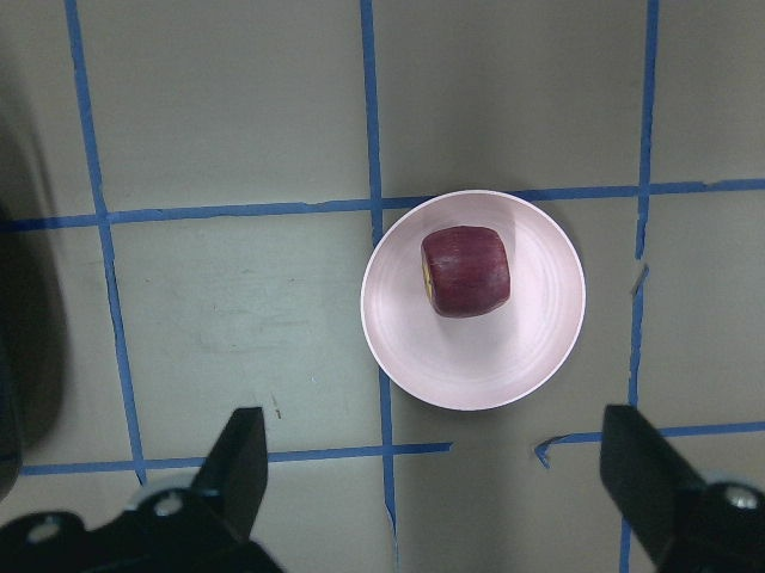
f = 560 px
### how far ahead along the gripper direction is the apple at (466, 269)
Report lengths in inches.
10.8 in

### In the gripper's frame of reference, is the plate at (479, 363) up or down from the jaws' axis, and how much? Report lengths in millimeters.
down by 109 mm

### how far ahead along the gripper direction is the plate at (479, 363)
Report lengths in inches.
13.8 in

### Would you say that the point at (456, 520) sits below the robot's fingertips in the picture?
yes

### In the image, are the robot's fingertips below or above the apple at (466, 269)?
below

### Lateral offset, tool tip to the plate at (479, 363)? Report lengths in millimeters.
right by 63 mm

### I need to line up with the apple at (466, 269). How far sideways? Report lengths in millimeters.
right by 39 mm

